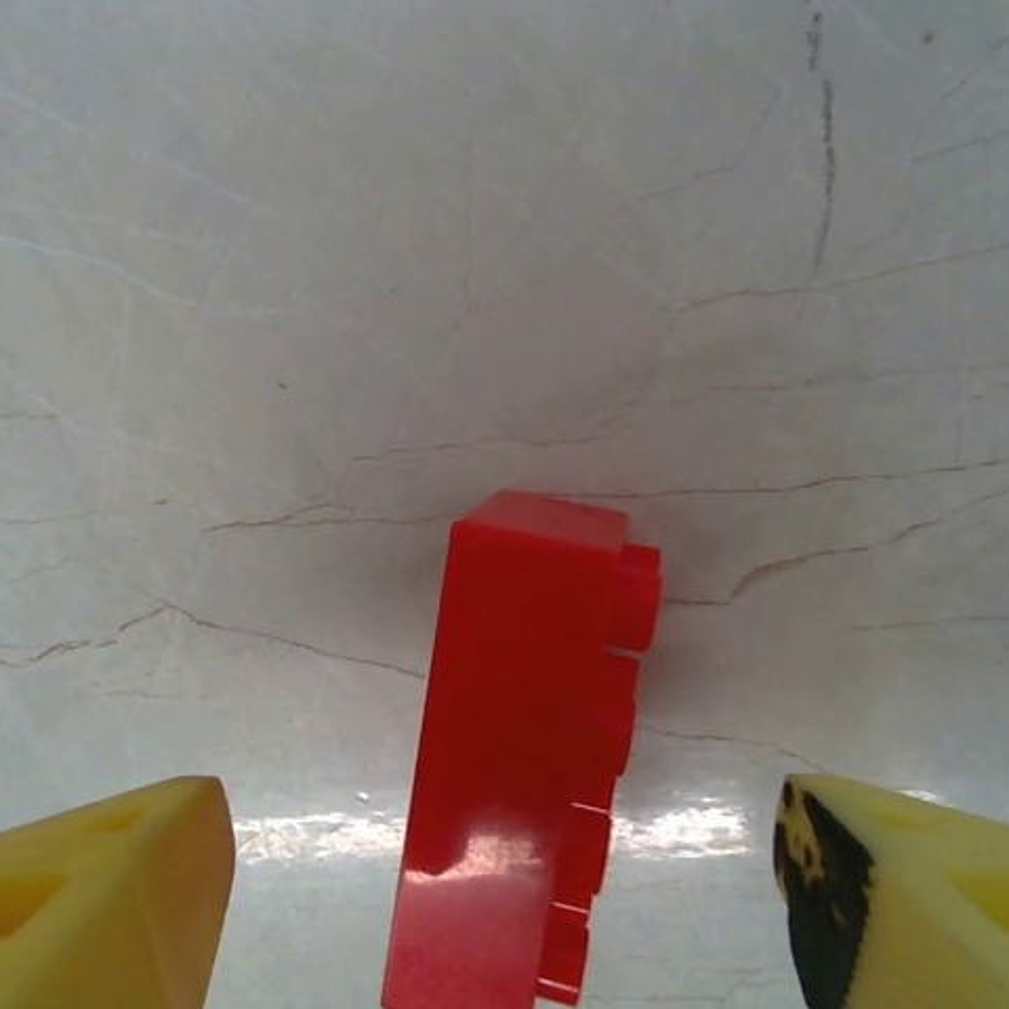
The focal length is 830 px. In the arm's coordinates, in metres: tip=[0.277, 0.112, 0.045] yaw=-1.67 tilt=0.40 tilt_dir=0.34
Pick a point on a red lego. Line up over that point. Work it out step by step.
Red lego: pixel (551, 589)
Spot straight below the gripper: (504, 809)
Offset right in the picture: about 0.006 m
Offset up in the picture: about 0.027 m
Picture right, in the arm's axes = (cos(yaw), sin(yaw)) = (cos(-1.67), sin(-1.67)) = (-0.099, -0.995)
Picture up, in the arm's axes = (-sin(yaw), cos(yaw)) = (0.995, -0.099)
Move = offset right * picture right + offset up * picture up = 0.006 * (-0.099, -0.995) + 0.027 * (0.995, -0.099) = (0.026, -0.009) m
Target = tip + move = (0.277, 0.112) + (0.026, -0.009) = (0.303, 0.103) m
Distance to move = sqrt(0.026^2 + (-0.009)^2) = 0.028 m
Lined up to begin with (within 0.02 m)? 0.028 >= 0.02, so no
